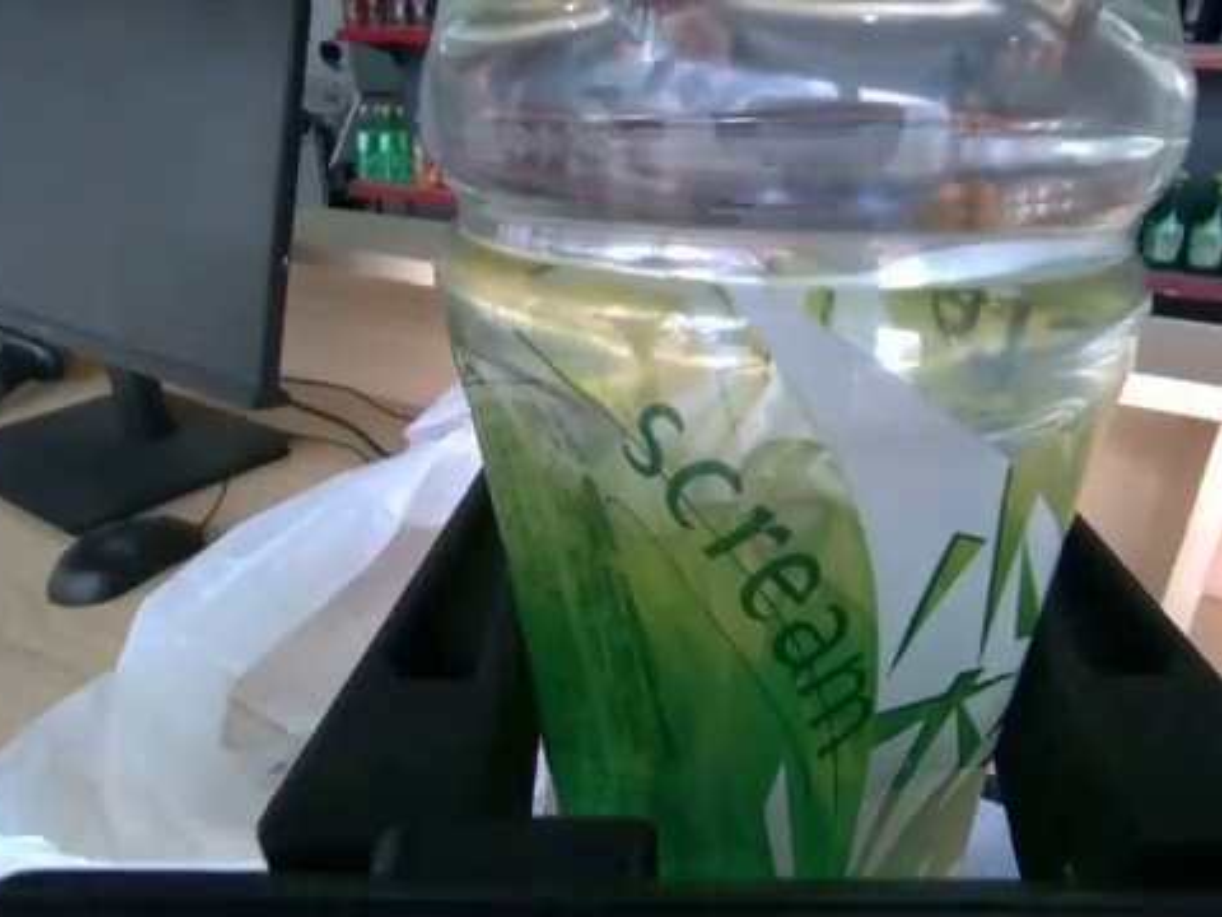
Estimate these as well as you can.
Q: How far from the bag near <131, 785> is the mouse near <131, 548>?
a. 0.43 metres
b. 0.84 metres
c. 0.22 metres
A: c
Q: How wide should I open the fingers to get around the mouse near <131, 548>?
a. 0.04 metres
b. 0.02 metres
A: a
